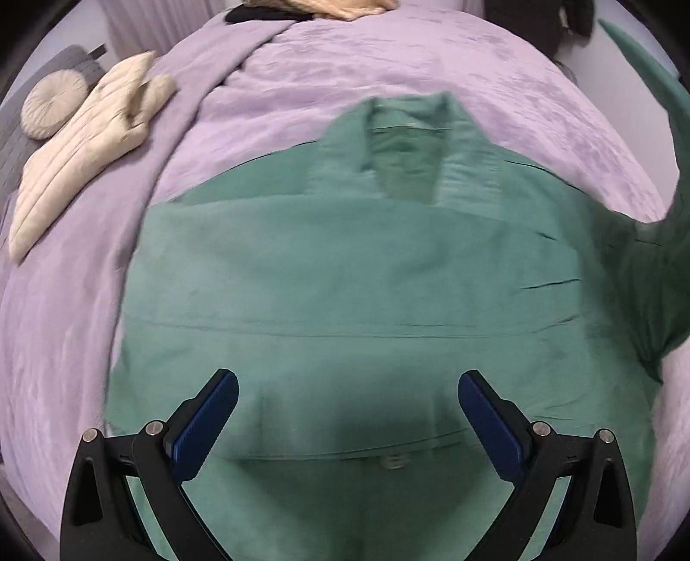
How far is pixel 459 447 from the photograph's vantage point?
0.12 meters

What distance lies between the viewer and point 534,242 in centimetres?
15.9

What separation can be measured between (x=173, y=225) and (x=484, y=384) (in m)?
0.24

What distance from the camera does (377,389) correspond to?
0.14 metres

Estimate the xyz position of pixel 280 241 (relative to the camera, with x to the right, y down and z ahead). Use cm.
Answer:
(-4.3, -3.3, 16.7)

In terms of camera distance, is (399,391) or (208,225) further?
(208,225)

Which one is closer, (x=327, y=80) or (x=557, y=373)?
(x=557, y=373)

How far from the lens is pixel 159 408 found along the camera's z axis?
5.26 inches

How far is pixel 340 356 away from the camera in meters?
0.14

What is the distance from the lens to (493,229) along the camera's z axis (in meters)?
0.16

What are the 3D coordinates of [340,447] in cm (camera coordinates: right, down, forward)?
(-0.4, 8.1, 12.5)

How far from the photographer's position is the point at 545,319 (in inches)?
5.64

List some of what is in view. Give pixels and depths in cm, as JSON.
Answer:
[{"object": "lilac bedspread", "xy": [388, 65], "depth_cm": 23.1}]

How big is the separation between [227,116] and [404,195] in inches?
8.50

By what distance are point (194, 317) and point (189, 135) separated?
0.22m

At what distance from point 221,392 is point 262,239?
108mm

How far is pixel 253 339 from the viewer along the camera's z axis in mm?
148

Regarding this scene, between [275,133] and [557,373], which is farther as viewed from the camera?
[275,133]
